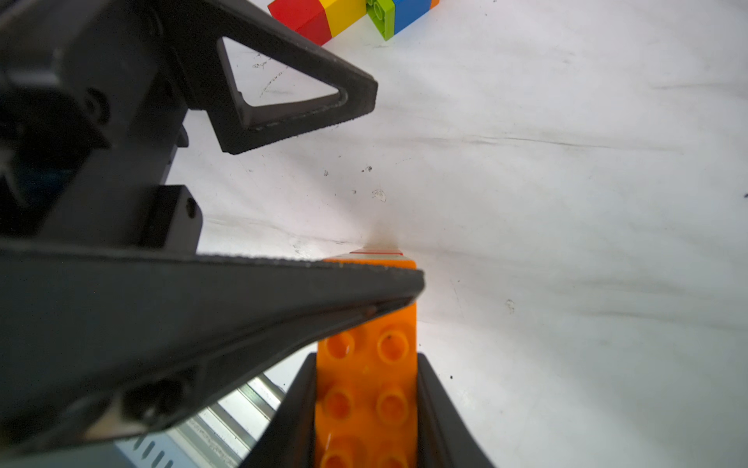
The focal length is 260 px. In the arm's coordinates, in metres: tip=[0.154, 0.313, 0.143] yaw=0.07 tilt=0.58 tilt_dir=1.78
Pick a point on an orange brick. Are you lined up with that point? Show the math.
Orange brick: pixel (366, 405)
Spot straight below the gripper: (367, 373)
Gap right in the picture ≈ 0.002 m
Gap up in the picture ≈ 0.000 m
Picture right, in the arm's axes = (cos(yaw), sin(yaw)) = (cos(0.07), sin(0.07)) = (0.998, 0.070)
Picture up, in the arm's axes = (-sin(yaw), cos(yaw)) = (-0.070, 0.998)
Move = gap right × picture right + gap up × picture up = 0.002 × (0.998, 0.070) + 0.000 × (-0.070, 0.998) = (0.002, 0.000) m
Target = tip + move = (0.154, 0.313) + (0.002, 0.000) = (0.156, 0.313) m
Length of the move = √(0.002² + 0.000²) = 0.002 m
Lined up (within 0.02 m)? 0.002 < 0.02, so yes
